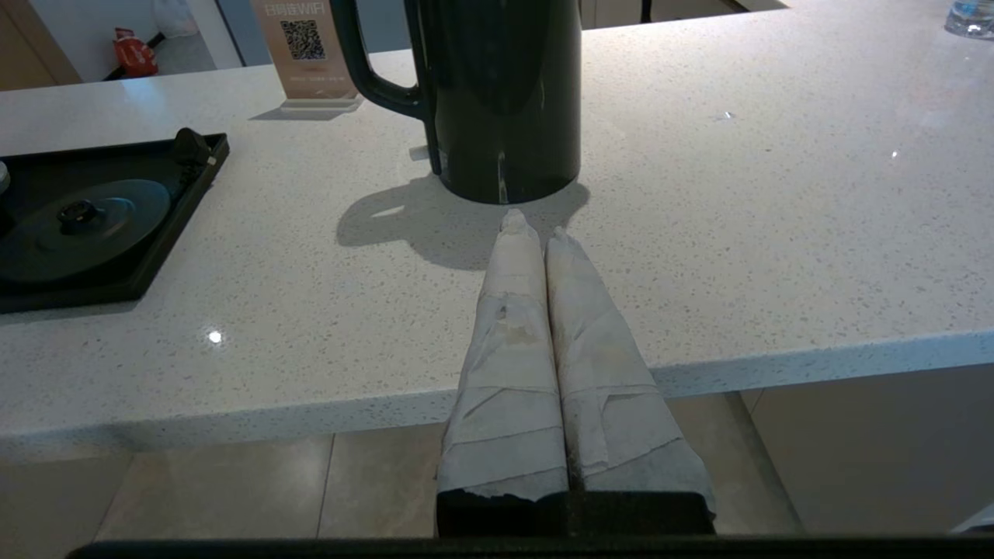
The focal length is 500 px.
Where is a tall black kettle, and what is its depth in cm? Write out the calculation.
Pixel: (491, 98)
Endpoints: (373, 102), (579, 102)
Size in the image = 579 - 373 = 206 px
True size ≈ 17.1 cm
Depth = focal length × true size / size in the image = 500 × 17.1 / 206 = 41.5 cm
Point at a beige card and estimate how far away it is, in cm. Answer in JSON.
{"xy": [326, 72], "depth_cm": 59.3}
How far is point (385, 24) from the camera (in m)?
1.729
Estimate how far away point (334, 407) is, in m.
0.316
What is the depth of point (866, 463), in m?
0.799
